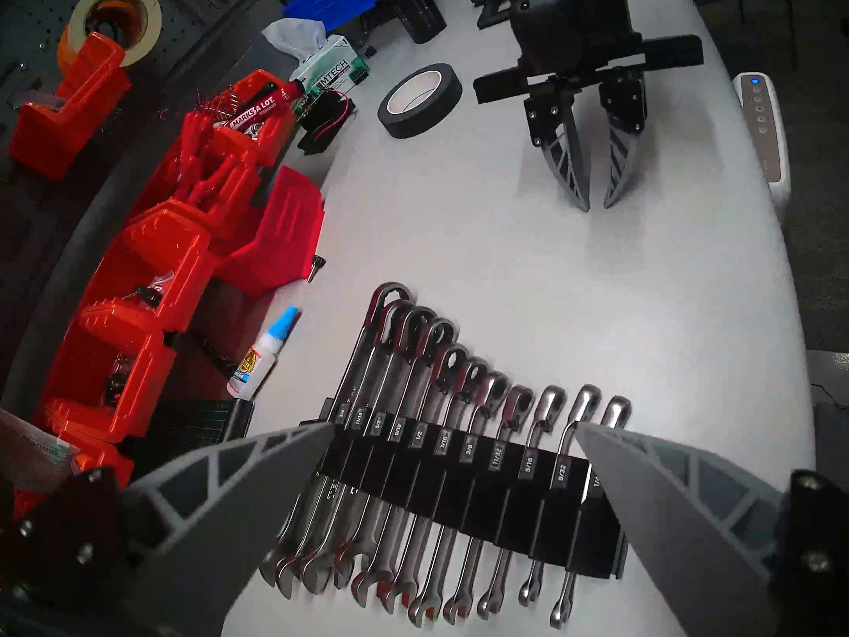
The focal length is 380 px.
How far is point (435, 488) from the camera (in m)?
0.22
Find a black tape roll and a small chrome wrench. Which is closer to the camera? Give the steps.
Black tape roll: at (424, 97), depth ≈ 43.4 cm
Small chrome wrench: at (587, 401), depth ≈ 21.1 cm
Compare the depths: 21.1 < 43.4
Closer: small chrome wrench
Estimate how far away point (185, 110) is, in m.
0.48
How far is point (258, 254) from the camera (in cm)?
37.7
